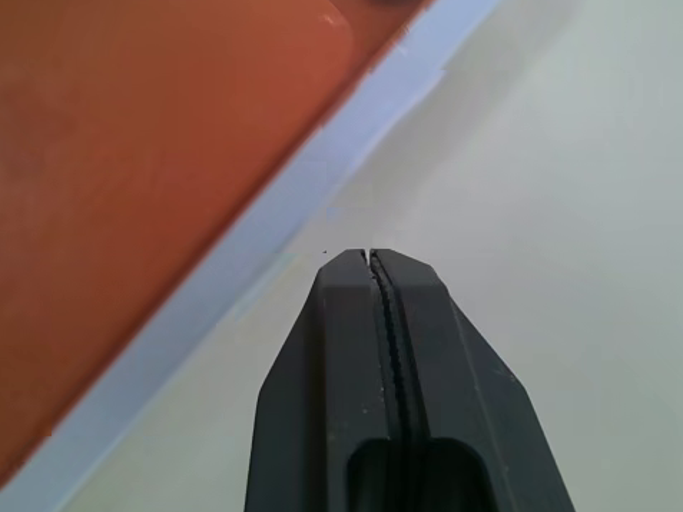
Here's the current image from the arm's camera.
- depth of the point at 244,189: 10.9 centimetres
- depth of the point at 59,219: 10.3 centimetres
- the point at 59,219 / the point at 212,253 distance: 2.9 centimetres
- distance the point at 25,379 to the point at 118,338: 1.7 centimetres
